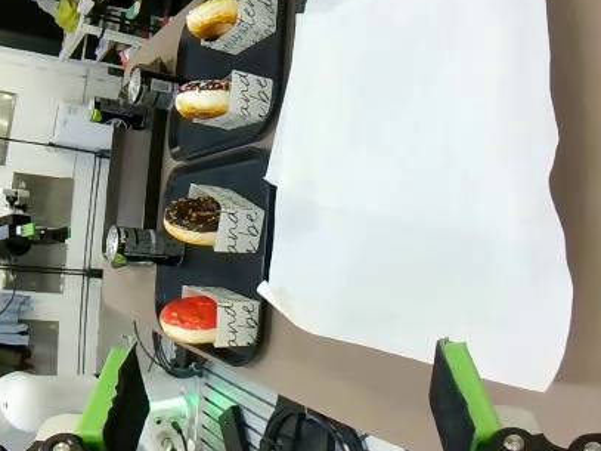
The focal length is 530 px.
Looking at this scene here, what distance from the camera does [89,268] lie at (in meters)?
3.38

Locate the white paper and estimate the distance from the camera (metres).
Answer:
[434, 133], 0.399 metres

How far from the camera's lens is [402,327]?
397 mm

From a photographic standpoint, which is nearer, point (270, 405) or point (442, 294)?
point (442, 294)

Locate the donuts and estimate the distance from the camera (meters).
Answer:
(194, 216), 0.617 meters

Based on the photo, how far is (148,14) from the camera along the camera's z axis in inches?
89.31

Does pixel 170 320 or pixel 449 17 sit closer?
pixel 449 17

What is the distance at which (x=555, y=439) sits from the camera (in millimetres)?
307

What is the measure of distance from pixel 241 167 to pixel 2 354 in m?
3.16

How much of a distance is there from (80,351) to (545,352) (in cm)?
356.3

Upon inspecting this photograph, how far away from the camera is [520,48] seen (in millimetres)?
330

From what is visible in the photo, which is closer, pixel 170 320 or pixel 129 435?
pixel 129 435

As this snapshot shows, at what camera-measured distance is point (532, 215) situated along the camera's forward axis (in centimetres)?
31.3

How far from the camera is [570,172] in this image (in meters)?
0.32

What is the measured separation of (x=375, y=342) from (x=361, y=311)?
0.04 meters

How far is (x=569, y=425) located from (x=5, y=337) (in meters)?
3.52

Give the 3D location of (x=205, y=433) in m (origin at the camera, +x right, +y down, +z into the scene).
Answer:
(-0.188, 0.425, 1.020)

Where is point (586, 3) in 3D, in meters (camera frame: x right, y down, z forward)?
(0.199, -0.149, 0.309)

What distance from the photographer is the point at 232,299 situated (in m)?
0.62
